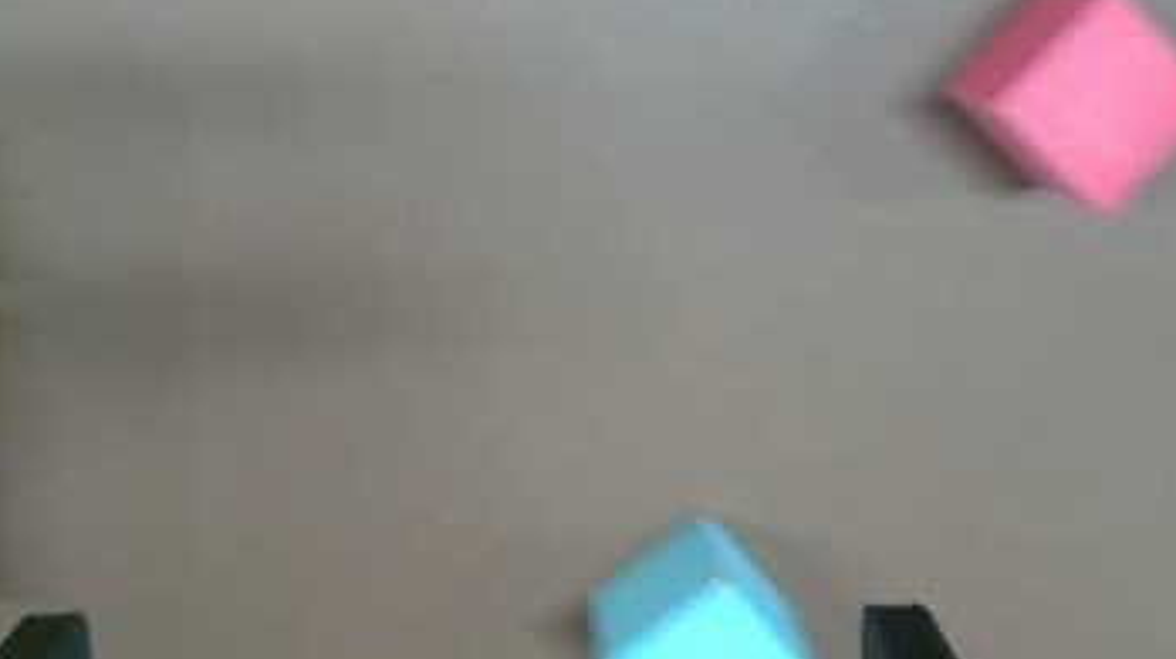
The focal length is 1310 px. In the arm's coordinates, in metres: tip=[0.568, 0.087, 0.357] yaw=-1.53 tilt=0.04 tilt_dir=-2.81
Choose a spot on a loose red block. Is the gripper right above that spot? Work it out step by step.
Loose red block: at (1086, 92)
Where the gripper would land: (523, 164)
Offset right in the picture ~ 0.202 m
Offset up in the picture ~ 0.032 m
Picture right, in the arm's axes = (cos(yaw), sin(yaw)) = (cos(-1.53), sin(-1.53)) = (0.041, -0.999)
Picture up, in the arm's axes = (-sin(yaw), cos(yaw)) = (0.999, 0.041)
Move = offset right * picture right + offset up * picture up = 0.202 * (0.041, -0.999) + 0.032 * (0.999, 0.041) = (0.040, -0.200) m
Goal = tip + move = (0.568, 0.087) + (0.040, -0.200) = (0.608, -0.113) m
Distance to move = sqrt(0.040**2 + (-0.200)**2) = 0.204 m
Lined up (within 0.02 m)? 0.204 >= 0.02, so no
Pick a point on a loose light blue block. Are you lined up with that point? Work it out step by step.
Loose light blue block: at (701, 650)
Where the gripper would land: (523, 164)
Offset right in the picture ~ 0.065 m
Offset up in the picture ~ -0.178 m
Picture right, in the arm's axes = (cos(yaw), sin(yaw)) = (cos(-1.53), sin(-1.53)) = (0.041, -0.999)
Picture up, in the arm's axes = (-sin(yaw), cos(yaw)) = (0.999, 0.041)
Move = offset right * picture right + offset up * picture up = 0.065 * (0.041, -0.999) + (-0.178) * (0.999, 0.041) = (-0.175, -0.072) m
Goal = tip + move = (0.568, 0.087) + (-0.175, -0.072) = (0.393, 0.015) m
Distance to move = sqrt((-0.175)**2 + (-0.072)**2) = 0.189 m
Lined up (within 0.02 m)? 0.189 >= 0.02, so no
